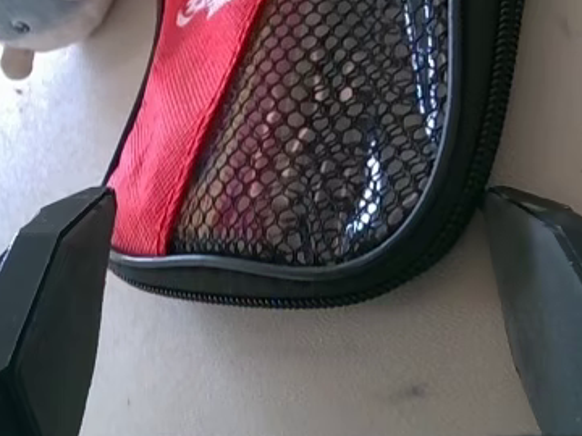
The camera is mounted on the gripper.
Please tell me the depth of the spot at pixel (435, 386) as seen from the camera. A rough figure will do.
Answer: I'd estimate 13 cm.
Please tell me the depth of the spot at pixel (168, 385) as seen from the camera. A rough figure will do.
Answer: I'd estimate 17 cm.
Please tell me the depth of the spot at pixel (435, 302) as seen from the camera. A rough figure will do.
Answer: I'd estimate 13 cm.
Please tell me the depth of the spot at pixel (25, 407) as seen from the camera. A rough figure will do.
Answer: I'd estimate 8 cm.
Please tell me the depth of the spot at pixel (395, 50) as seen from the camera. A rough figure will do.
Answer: I'd estimate 14 cm.
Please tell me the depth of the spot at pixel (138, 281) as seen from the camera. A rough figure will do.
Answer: I'd estimate 17 cm.
